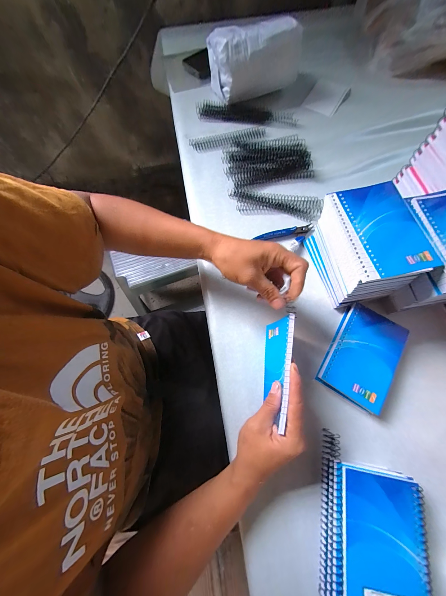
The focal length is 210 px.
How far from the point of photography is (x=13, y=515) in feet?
0.455

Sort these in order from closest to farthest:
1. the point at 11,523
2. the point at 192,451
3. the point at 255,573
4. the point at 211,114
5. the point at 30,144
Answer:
the point at 11,523, the point at 255,573, the point at 192,451, the point at 211,114, the point at 30,144

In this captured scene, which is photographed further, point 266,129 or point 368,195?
point 266,129

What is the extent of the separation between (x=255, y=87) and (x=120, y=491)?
0.745 m

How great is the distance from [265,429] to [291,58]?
69.3cm

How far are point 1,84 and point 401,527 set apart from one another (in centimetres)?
152.5

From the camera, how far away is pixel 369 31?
537 millimetres

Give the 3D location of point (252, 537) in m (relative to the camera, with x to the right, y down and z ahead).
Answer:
(0.036, 0.282, 0.240)

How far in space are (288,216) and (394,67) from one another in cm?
49.0

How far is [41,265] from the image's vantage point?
7.85 inches

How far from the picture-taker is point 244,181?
42.1 centimetres

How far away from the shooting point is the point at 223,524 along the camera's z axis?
21.8 cm

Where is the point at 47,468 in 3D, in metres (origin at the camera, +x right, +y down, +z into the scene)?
(-0.144, 0.141, 0.168)

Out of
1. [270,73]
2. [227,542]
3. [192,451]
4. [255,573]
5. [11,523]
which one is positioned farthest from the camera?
[227,542]

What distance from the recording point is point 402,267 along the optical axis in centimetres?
24.0

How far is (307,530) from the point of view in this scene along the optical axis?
24.2cm

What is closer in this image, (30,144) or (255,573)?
(255,573)

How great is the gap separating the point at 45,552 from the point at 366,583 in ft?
0.973

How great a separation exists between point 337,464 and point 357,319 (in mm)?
189

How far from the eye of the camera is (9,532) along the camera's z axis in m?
0.136

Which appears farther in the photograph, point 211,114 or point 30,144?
point 30,144

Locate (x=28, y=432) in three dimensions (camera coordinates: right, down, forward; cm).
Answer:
(-13.2, 9.1, 13.9)

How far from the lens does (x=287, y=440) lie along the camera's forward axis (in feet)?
0.687
